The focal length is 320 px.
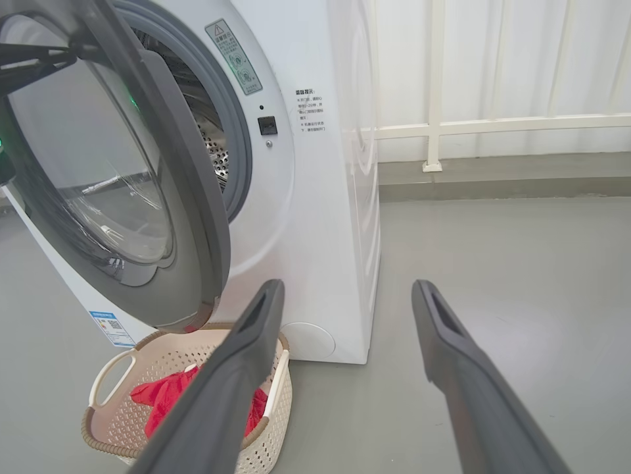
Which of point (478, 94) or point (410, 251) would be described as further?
point (478, 94)

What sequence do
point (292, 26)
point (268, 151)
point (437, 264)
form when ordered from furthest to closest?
point (437, 264), point (268, 151), point (292, 26)

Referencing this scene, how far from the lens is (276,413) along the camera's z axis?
44.7cm

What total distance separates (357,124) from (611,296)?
70.6 cm

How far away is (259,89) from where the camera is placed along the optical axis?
410mm

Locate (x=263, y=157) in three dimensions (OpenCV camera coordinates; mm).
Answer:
(-70, -106, 452)

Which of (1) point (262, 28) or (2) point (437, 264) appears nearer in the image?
(1) point (262, 28)

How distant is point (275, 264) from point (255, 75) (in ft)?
0.85

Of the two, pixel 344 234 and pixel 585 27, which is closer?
pixel 344 234

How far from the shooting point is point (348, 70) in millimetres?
431

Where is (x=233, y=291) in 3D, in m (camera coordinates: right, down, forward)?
(-0.142, 0.094, 0.562)

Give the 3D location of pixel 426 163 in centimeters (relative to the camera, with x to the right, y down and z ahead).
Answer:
(43.9, -29.0, 127.9)

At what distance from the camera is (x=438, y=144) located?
1.25m

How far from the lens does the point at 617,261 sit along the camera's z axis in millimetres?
772

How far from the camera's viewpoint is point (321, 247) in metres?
0.48

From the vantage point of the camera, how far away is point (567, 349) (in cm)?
57.6

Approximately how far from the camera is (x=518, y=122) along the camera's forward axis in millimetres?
1166

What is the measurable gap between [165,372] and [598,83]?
157.8cm

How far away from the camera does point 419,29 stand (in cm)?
114.0

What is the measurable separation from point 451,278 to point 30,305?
1.29m

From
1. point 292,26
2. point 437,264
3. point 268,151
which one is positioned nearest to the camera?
point 292,26

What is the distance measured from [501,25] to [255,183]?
1.14 metres

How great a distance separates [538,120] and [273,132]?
1160 mm
